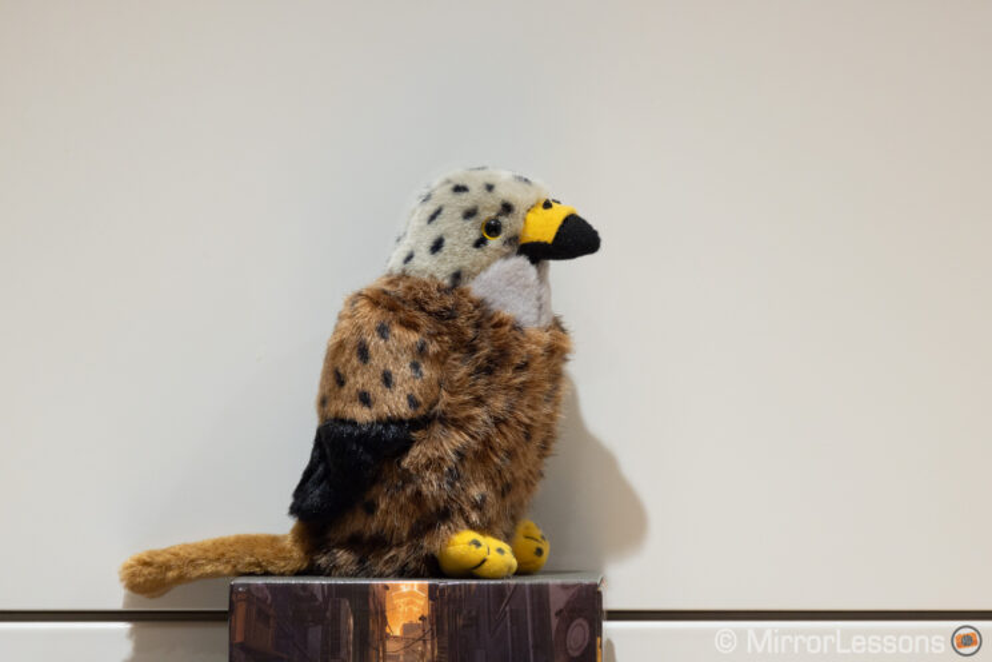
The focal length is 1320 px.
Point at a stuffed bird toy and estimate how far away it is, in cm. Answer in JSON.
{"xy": [424, 405], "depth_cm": 52.8}
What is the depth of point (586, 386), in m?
0.615
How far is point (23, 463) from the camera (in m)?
0.602
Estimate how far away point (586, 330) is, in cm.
61.7
